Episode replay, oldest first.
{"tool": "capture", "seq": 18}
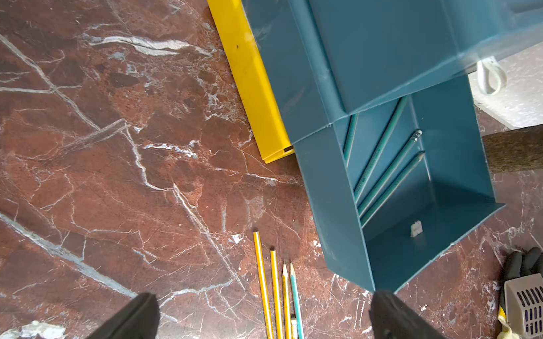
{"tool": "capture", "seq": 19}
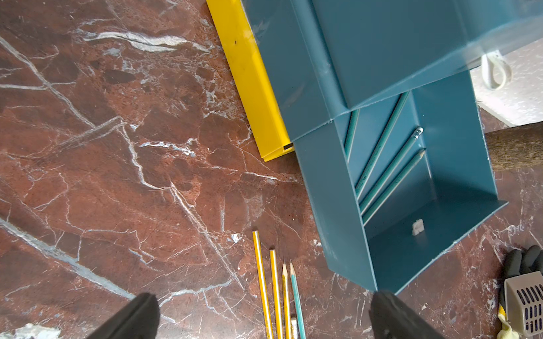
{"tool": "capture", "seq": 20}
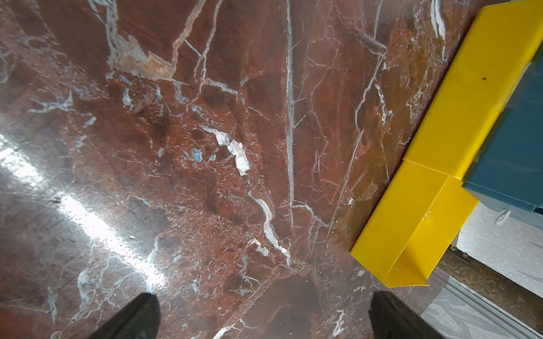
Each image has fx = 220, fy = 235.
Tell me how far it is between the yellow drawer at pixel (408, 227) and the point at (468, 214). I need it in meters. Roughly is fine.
About 0.19 m
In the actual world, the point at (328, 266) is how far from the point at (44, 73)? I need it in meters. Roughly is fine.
About 0.35 m
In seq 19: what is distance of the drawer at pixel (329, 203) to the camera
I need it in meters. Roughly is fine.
About 0.18 m
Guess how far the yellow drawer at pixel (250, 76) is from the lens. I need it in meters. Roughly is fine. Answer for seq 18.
About 0.23 m
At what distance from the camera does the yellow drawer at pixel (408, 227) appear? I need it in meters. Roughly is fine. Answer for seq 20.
About 0.30 m
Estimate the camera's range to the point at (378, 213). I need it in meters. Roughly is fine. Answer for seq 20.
About 0.34 m
